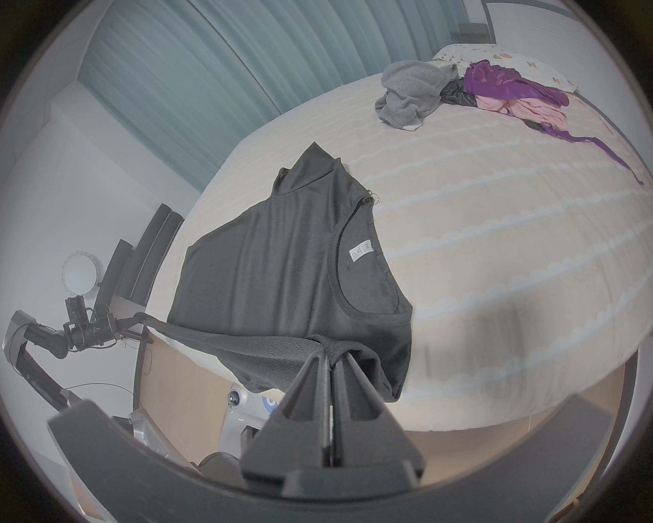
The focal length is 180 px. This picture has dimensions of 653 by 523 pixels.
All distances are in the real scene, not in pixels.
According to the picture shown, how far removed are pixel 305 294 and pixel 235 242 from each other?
0.834 feet

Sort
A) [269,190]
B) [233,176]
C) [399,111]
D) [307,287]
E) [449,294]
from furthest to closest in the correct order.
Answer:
[233,176], [269,190], [399,111], [307,287], [449,294]

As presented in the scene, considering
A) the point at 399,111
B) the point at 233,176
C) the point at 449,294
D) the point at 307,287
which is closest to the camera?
the point at 449,294

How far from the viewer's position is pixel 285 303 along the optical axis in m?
0.24

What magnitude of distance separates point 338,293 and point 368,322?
53mm

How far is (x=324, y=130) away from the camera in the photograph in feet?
1.58

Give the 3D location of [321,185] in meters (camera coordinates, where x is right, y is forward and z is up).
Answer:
(-0.009, 0.326, 0.148)

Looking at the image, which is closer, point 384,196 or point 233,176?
point 384,196

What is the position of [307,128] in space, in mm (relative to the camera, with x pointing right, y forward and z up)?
(-71, 567, 501)

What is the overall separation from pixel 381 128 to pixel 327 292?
0.40 metres

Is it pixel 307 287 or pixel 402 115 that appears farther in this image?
pixel 402 115

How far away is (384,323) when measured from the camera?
0.17 m

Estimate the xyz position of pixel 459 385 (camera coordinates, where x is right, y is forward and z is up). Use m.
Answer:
(0.124, 0.118, -0.115)

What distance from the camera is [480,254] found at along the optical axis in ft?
0.52

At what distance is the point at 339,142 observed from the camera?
0.40 metres

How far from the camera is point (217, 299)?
0.32 metres

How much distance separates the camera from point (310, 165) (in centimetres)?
36.1

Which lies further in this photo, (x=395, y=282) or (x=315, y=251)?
(x=315, y=251)

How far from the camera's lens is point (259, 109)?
3.885 ft

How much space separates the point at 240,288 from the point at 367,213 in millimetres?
253

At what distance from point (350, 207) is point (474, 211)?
6.99 inches

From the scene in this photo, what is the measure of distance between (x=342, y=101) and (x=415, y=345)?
0.88 meters

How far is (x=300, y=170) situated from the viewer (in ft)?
1.21
